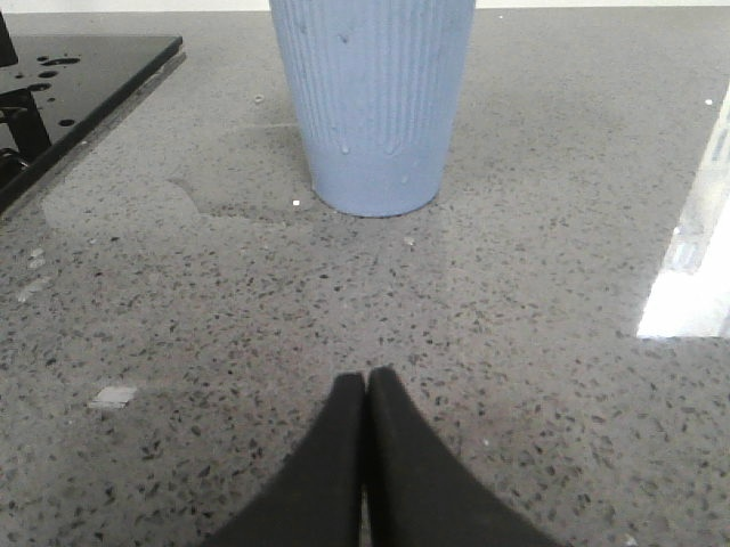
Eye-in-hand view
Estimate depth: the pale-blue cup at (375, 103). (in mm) 196
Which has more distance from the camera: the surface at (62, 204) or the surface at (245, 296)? surface at (62, 204)
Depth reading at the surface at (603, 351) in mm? 170
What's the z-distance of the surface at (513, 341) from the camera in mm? 174
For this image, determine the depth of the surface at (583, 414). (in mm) 152
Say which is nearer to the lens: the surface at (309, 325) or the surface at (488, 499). surface at (488, 499)
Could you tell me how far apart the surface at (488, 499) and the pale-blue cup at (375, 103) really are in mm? 156
